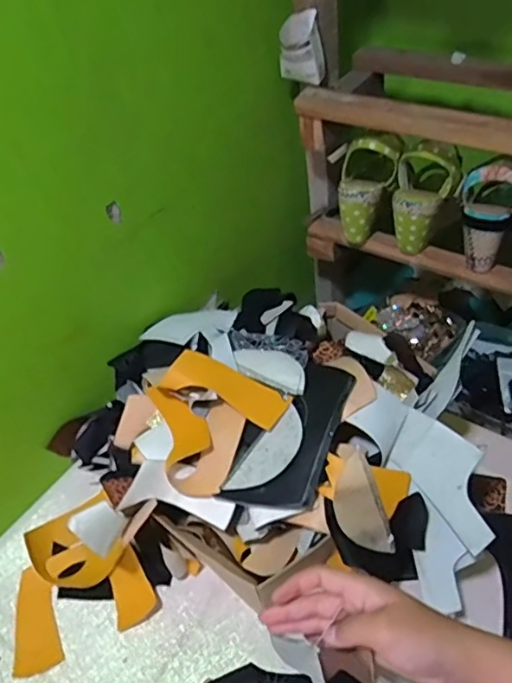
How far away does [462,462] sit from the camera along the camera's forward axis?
52.3cm

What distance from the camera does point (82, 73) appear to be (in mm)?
600

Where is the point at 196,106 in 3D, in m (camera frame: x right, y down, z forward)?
(-0.076, -0.304, 0.760)

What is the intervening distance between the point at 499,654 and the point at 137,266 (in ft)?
1.913

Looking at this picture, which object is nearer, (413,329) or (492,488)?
(492,488)

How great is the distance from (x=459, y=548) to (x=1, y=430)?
0.514m

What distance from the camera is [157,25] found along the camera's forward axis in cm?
66.6

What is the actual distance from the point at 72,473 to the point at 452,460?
1.578ft

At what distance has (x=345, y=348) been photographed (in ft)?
2.201

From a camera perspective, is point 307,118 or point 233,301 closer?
point 307,118

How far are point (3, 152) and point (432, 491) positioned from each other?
516 mm

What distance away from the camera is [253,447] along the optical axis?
0.569 meters

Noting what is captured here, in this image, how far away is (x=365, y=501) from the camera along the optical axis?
0.528 metres

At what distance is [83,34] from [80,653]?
632 mm

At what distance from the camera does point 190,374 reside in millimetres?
606

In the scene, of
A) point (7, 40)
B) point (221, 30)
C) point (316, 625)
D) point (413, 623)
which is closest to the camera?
point (413, 623)

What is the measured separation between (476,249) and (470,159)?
120 millimetres

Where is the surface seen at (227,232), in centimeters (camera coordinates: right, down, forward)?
(-4.3, -16.7, 88.8)

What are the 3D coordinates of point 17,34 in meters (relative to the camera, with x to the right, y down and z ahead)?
(-0.209, -0.270, 0.526)

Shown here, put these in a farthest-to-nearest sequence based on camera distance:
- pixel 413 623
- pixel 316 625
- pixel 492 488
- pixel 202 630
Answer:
pixel 492 488 > pixel 202 630 > pixel 316 625 > pixel 413 623

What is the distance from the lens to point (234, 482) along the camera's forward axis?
0.550 metres

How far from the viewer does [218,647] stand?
0.573 m

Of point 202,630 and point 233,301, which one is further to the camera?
point 233,301
